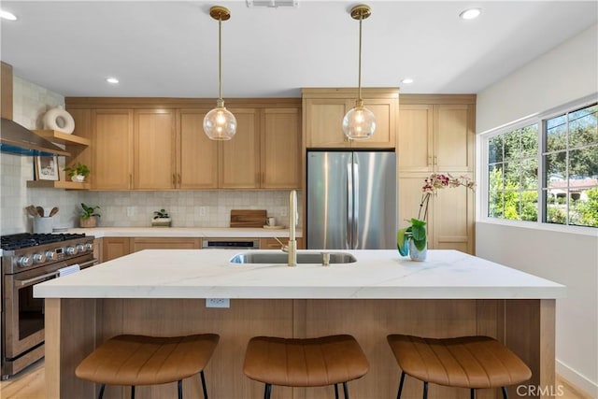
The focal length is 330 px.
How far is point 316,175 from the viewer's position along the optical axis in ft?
10.6

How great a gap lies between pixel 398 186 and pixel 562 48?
1721 mm

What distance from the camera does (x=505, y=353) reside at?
128 centimetres

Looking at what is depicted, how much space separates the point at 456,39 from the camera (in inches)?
92.4

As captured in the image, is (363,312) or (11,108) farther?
(11,108)

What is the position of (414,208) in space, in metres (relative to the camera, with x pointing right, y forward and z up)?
(1.27, 3.61, -0.10)

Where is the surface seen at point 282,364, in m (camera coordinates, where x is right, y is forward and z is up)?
(-0.06, 1.22, -0.62)

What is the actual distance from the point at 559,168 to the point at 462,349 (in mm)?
2022

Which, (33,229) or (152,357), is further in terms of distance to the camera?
(33,229)

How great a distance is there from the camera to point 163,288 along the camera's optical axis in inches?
50.2

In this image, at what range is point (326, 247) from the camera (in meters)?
3.21

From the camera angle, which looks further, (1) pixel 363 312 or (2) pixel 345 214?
(2) pixel 345 214

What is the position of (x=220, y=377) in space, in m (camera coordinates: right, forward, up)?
(-0.38, 1.60, -0.86)

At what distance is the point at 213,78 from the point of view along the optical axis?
311cm

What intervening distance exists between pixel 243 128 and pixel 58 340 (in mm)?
2808

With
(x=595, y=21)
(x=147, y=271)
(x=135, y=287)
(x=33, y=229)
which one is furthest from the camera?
(x=33, y=229)

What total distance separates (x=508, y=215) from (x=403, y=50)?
1.91 meters

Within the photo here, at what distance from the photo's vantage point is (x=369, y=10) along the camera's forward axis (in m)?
1.96

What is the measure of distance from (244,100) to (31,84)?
2.09 m

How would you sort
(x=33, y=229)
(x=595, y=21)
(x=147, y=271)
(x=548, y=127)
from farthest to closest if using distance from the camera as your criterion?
(x=33, y=229)
(x=548, y=127)
(x=595, y=21)
(x=147, y=271)

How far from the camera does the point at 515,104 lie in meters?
2.92

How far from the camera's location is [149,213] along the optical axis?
4.03m

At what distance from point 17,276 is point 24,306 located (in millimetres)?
239
